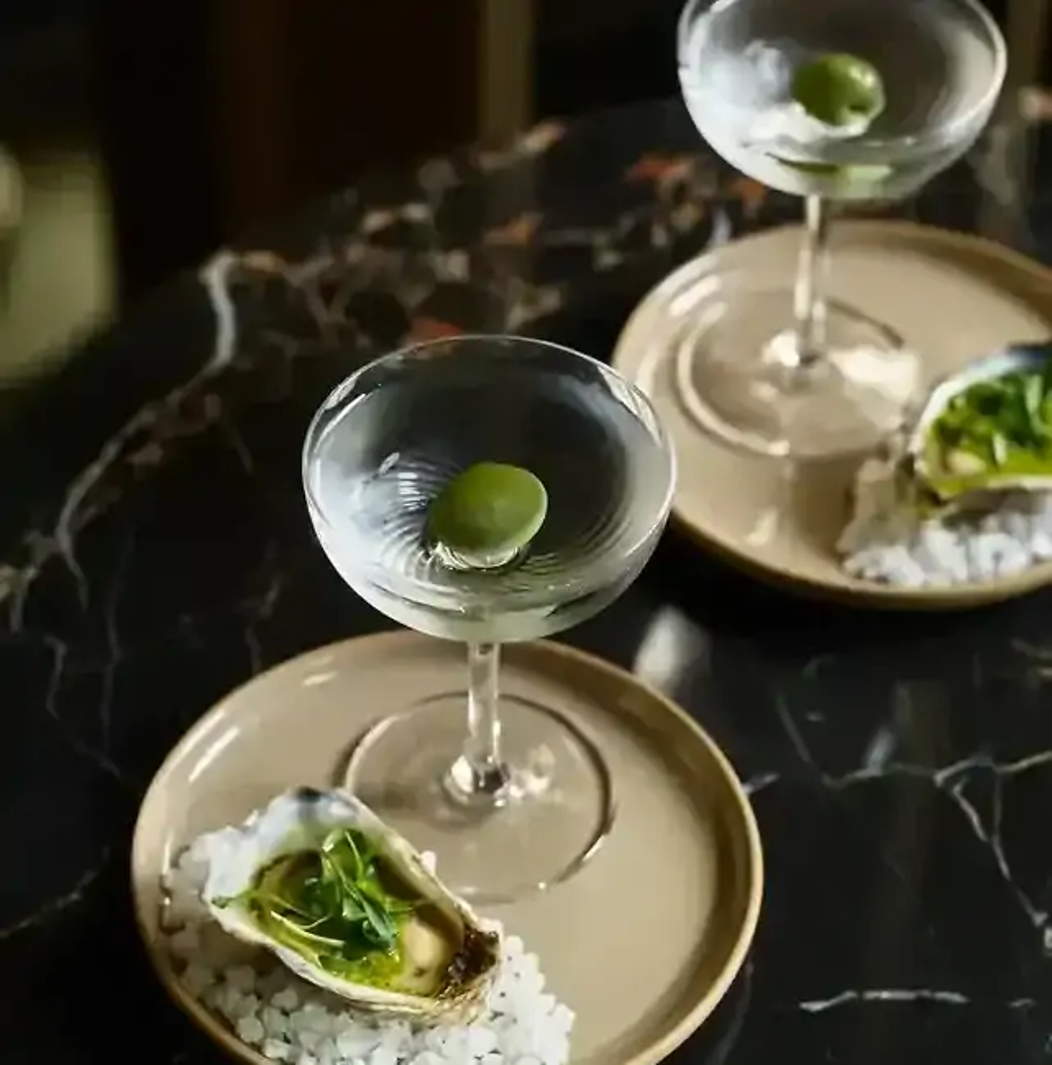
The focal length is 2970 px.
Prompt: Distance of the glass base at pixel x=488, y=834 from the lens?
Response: About 31.5 in

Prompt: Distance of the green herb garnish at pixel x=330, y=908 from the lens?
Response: About 28.9 in

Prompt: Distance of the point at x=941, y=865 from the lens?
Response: About 31.1 in

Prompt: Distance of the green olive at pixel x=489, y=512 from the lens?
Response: About 30.0 in

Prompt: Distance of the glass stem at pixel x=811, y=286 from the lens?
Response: About 36.9 in

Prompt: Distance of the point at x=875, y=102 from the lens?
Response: About 36.1 in

